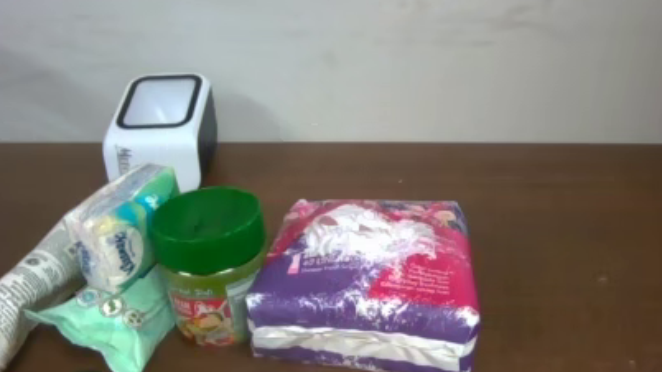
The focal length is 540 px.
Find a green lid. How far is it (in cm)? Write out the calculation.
Location: (208, 227)
Endpoints: (152, 245), (262, 217)
Size in pixels = sqrt((262 - 152)^2 + (245 - 217)^2) = 114 px
True size: about 6.4 cm
Depth = focal length * true size / size in pixels = 540 * 6.4 / 114 = 30.3 cm
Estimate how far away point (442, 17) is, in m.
0.562
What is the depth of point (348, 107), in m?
0.617
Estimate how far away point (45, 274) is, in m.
0.332
